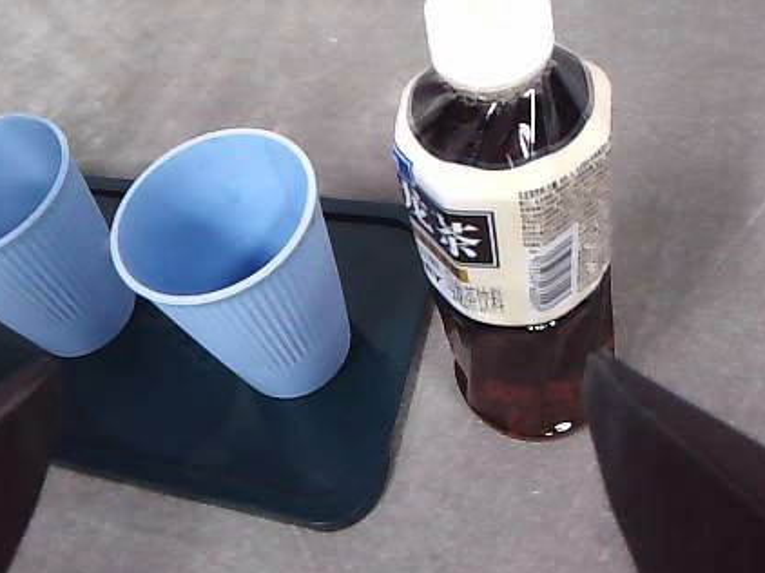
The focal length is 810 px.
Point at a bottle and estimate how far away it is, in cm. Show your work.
Pixel: (503, 126)
Edges: (405, 199), (610, 197)
Size in pixels = √((610 − 405)² + (199 − 197)²) = 205 px
Real size ≈ 5.7 cm
Distance = focal length × real size ÷ size in pixels = 810 × 5.7 ÷ 205 = 22.5 cm
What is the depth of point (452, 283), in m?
0.257
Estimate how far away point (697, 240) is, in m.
0.375
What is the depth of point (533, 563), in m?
0.310
